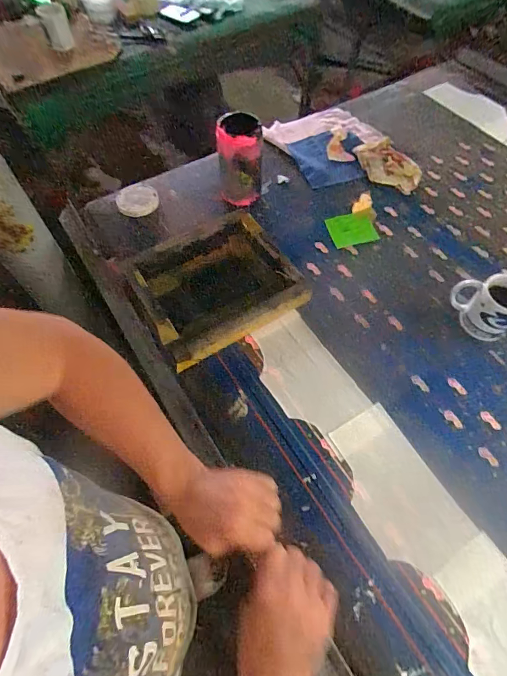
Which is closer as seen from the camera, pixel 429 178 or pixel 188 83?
pixel 429 178

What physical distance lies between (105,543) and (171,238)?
2.000 feet

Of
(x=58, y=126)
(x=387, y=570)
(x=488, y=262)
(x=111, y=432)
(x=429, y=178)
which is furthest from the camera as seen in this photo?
(x=58, y=126)

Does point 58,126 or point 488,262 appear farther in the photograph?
point 58,126

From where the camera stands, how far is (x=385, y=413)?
0.64 metres

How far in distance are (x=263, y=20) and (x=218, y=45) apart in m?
0.27

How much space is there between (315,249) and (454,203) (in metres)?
0.38

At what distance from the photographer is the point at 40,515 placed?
29.0 centimetres

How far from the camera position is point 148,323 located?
2.325ft

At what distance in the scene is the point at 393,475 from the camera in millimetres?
598

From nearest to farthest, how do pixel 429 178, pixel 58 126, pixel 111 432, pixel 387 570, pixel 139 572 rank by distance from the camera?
pixel 139 572 → pixel 111 432 → pixel 387 570 → pixel 429 178 → pixel 58 126

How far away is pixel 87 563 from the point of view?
12.70 inches

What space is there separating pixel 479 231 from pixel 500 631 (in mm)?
754

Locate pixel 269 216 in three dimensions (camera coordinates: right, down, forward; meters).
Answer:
(0.037, -0.285, 0.900)

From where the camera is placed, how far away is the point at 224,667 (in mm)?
1286

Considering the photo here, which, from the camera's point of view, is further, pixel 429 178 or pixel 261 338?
pixel 429 178

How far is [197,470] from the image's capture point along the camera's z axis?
0.48 metres

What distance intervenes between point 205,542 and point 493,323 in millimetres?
588

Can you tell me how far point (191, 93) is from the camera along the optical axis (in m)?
1.43

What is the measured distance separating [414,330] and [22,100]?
1.45m

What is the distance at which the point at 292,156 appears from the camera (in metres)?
1.02

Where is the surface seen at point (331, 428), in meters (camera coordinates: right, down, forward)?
(0.129, 0.150, 0.632)

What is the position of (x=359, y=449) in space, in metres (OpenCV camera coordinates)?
(0.170, 0.180, 0.616)
